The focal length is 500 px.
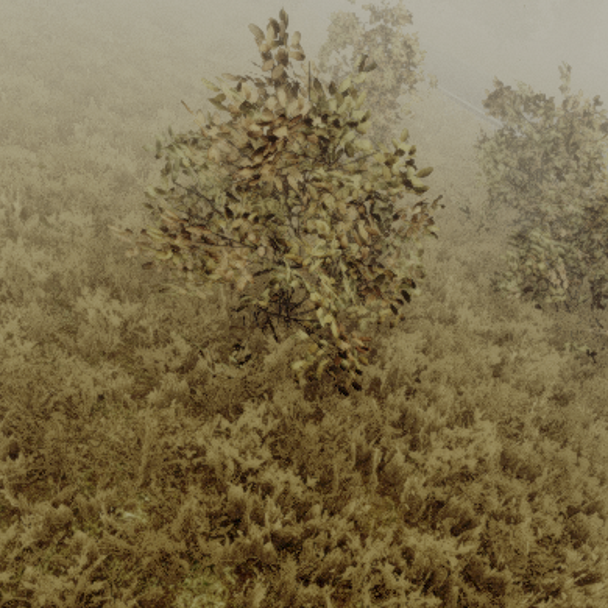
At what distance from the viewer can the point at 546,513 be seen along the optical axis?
165 inches

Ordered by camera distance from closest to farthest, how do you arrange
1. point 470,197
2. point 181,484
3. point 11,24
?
point 181,484 → point 470,197 → point 11,24

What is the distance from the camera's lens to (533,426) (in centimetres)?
523

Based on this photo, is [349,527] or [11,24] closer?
[349,527]

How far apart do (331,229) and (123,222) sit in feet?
11.8

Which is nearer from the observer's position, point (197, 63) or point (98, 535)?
point (98, 535)

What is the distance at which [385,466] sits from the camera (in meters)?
4.50

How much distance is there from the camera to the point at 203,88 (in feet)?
39.0

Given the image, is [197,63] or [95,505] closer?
[95,505]

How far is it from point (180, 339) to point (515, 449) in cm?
352

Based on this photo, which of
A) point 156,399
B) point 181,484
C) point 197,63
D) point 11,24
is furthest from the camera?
point 197,63

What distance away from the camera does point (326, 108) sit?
4.32 metres

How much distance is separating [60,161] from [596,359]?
25.5ft

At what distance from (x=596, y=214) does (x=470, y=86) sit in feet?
56.5

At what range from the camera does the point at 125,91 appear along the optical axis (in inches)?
398

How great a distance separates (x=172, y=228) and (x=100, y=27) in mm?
10448

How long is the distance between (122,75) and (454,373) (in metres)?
9.07

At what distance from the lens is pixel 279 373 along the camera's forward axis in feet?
16.7

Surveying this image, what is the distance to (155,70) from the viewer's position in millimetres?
12215

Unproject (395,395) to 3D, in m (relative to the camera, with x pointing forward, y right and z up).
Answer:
(5.39, 1.03, -1.03)

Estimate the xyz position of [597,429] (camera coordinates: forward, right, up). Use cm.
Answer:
(512, 334, -143)

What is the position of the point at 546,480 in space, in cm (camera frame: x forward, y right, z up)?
(455, 244, -178)
